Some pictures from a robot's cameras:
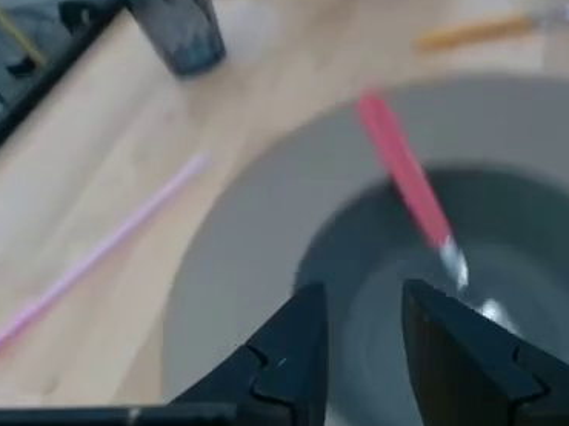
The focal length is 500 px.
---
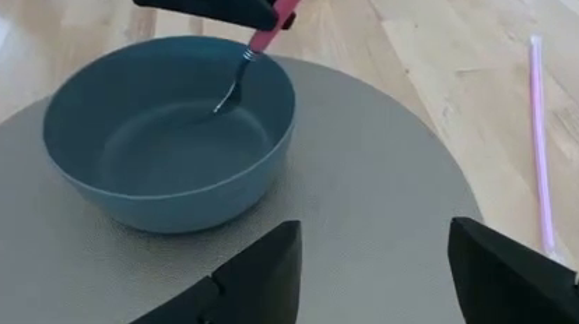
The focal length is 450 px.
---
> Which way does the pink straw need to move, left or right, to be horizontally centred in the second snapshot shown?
left
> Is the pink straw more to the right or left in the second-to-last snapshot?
left
